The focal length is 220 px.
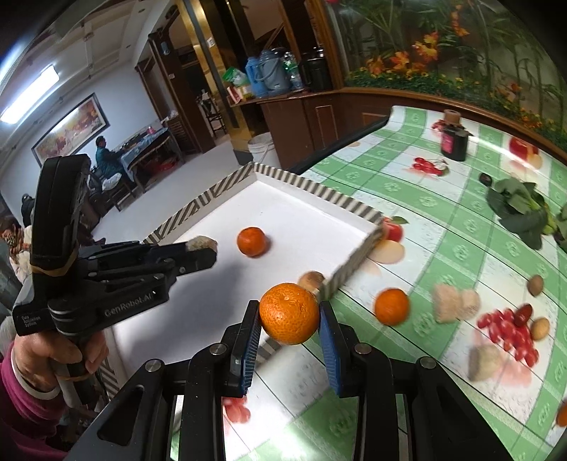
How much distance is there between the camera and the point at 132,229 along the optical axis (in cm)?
217.0

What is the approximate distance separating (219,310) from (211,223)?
0.459 ft

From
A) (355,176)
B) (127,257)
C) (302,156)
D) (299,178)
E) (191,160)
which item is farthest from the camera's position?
(191,160)

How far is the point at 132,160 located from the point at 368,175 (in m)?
3.68

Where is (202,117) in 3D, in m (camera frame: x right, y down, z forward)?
(-1.392, -2.262, 2.968)

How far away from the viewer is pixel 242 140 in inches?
78.17

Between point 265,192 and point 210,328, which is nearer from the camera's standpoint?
point 210,328

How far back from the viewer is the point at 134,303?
0.332ft

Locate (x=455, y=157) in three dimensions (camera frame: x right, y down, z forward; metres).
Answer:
(0.310, -0.172, 0.282)

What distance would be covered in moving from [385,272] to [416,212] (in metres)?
0.10

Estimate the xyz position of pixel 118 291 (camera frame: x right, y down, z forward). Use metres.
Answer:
(-0.094, 0.022, 0.095)

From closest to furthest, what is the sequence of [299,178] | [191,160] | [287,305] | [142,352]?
1. [287,305]
2. [142,352]
3. [299,178]
4. [191,160]

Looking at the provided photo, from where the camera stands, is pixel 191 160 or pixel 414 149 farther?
pixel 191 160

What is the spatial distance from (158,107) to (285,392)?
5.12 metres

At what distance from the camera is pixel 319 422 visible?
0.12 m

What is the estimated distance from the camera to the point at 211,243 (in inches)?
7.81

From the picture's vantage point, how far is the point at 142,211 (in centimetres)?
243.3

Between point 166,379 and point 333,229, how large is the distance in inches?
8.51

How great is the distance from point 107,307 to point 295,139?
1.57 meters

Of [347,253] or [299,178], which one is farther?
[299,178]

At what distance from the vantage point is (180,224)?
0.28 metres

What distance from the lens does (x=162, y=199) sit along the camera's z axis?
2.44 meters

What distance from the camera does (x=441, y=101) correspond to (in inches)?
25.15
